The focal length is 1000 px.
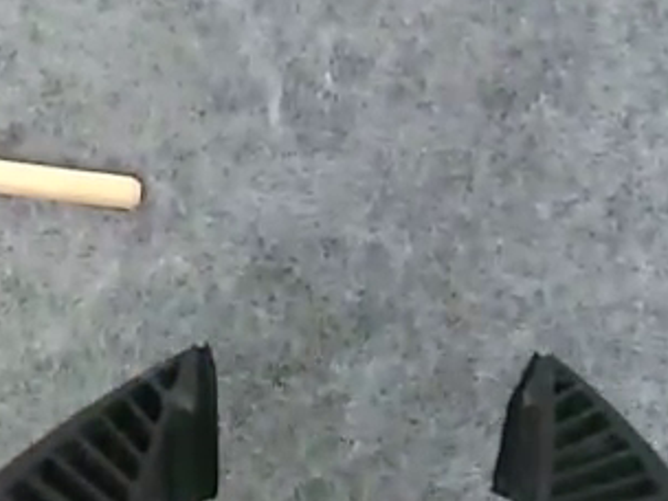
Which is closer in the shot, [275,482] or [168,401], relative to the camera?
[168,401]

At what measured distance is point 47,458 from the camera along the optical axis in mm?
106

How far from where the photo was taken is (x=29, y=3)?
0.170 metres

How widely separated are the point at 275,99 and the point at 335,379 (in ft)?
0.162

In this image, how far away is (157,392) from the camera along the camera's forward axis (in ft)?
0.393

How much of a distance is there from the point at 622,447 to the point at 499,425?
2.09 inches

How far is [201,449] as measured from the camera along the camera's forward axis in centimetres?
12.2

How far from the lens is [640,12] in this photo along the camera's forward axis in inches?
7.48

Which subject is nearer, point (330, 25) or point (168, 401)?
point (168, 401)

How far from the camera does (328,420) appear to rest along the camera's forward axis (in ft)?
0.537

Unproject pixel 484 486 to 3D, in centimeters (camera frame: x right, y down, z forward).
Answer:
(2.4, 3.8, 16.6)

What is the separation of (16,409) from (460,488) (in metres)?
0.072

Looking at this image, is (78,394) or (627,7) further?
(627,7)

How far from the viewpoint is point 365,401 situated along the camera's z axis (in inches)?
6.52

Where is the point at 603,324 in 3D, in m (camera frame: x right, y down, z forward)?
(0.046, 0.013, 0.176)

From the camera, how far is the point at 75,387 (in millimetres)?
158

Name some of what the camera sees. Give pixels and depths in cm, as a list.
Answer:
- grey carpet [554,27]: 18.6 cm
